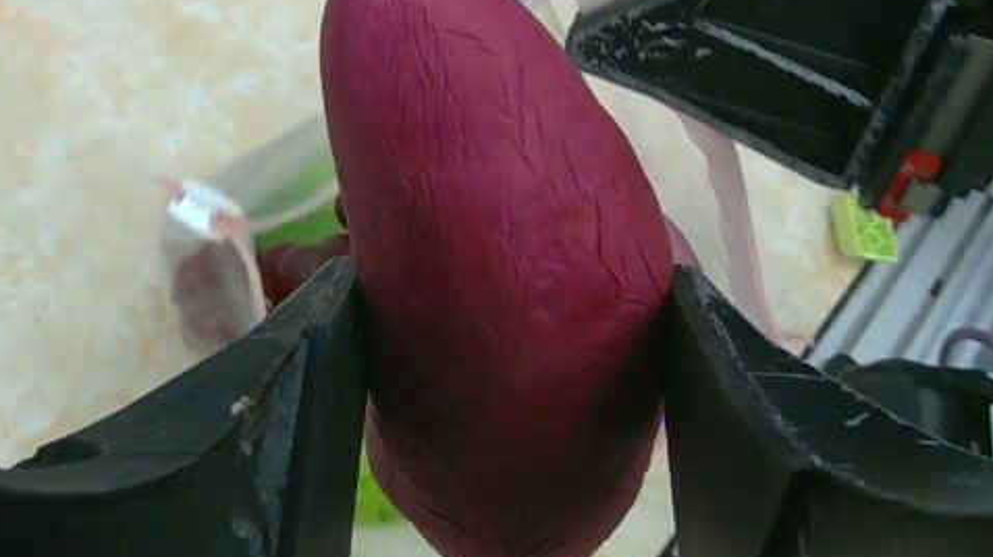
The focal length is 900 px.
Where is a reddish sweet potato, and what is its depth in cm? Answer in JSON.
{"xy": [495, 188], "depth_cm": 11.4}
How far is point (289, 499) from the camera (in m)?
0.09
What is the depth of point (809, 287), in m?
0.59
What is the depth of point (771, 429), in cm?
8.0
